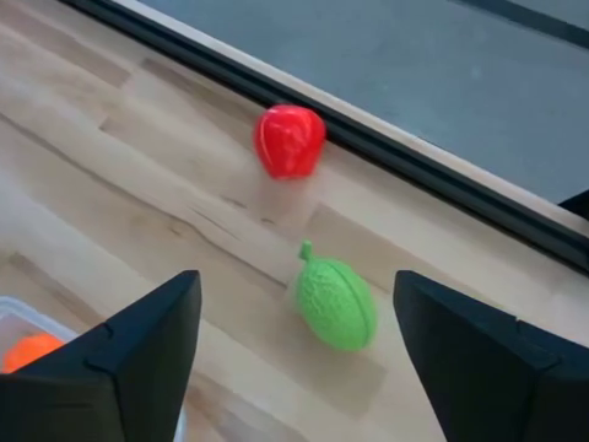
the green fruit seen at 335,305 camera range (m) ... 0.277
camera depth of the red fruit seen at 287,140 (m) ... 0.311
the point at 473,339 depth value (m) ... 0.076
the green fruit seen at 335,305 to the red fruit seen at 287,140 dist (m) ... 0.129
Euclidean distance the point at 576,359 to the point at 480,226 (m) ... 0.291
